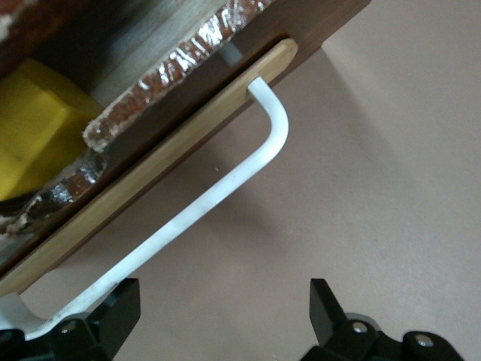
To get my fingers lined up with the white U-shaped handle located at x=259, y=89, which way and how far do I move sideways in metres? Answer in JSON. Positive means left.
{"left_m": -0.018}
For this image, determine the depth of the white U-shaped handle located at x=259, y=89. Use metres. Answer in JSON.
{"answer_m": 0.132}
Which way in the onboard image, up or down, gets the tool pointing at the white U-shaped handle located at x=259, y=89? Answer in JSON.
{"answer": "up"}
